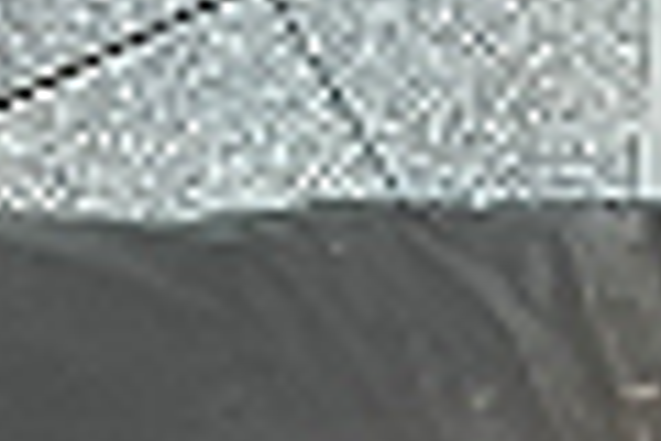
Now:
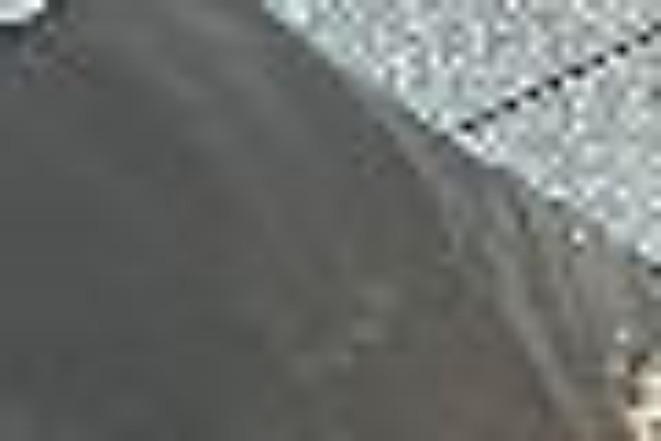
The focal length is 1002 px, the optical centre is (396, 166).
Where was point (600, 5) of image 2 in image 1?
out of view
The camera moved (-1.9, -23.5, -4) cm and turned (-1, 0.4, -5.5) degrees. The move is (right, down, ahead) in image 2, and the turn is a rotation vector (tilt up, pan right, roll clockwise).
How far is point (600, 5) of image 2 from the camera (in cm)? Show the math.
In image 1: out of view, so can't triangulate
Depth by eye ≈ 112.1 cm
